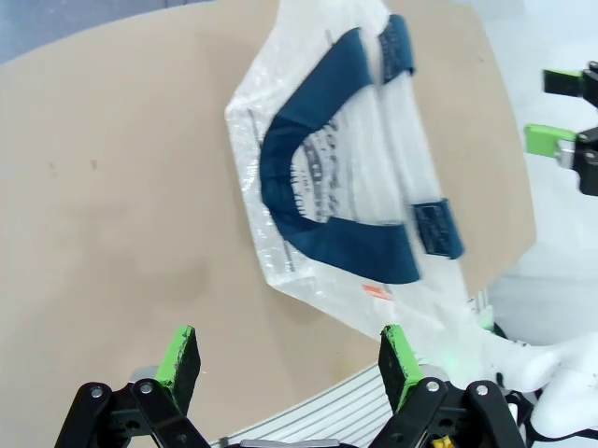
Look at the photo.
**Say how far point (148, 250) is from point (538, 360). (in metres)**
0.759 metres

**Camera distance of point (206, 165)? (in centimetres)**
40.8 centimetres

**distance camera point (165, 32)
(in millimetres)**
369 millimetres

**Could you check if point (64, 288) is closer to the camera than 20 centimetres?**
no

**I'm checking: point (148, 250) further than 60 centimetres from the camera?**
no

